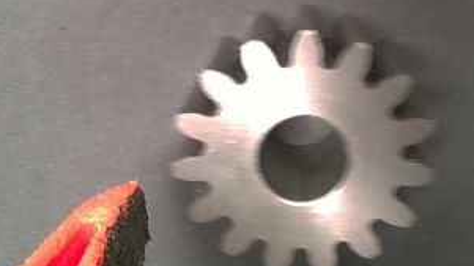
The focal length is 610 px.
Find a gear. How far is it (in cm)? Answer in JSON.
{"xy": [276, 93], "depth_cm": 9.7}
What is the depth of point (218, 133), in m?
0.098
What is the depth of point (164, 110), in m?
0.124
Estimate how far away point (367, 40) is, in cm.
12.0
